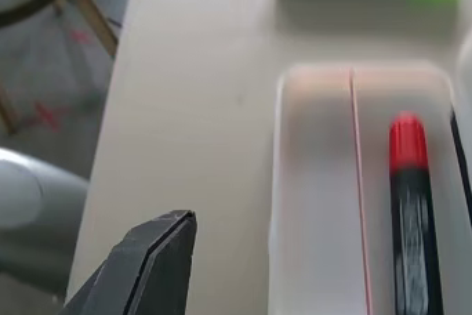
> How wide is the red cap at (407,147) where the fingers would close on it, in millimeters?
16 mm
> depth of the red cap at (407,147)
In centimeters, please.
24.5 cm
